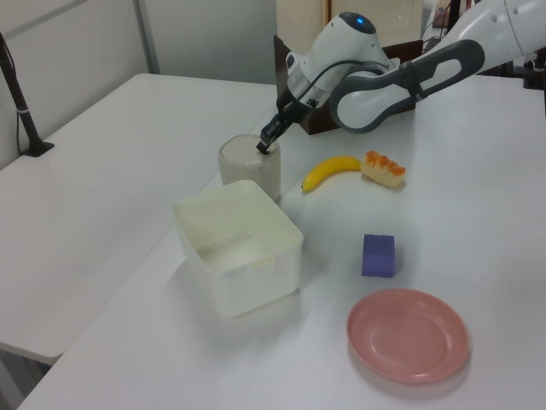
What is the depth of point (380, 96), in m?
0.866
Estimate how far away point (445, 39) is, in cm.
82.7
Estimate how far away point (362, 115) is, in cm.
88.5
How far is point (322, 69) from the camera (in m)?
0.956
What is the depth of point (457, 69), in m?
0.819
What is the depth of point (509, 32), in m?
0.795
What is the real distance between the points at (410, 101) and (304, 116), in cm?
24.8
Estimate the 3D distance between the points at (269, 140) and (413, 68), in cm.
34.8
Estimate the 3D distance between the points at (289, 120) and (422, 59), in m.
0.306
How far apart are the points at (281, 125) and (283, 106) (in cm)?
4.2
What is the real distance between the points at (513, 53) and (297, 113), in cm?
39.8
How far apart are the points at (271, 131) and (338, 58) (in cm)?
20.9
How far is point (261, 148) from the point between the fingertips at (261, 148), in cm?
1.7
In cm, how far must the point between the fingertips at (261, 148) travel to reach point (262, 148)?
2.0
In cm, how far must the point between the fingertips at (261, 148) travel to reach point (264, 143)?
3.0
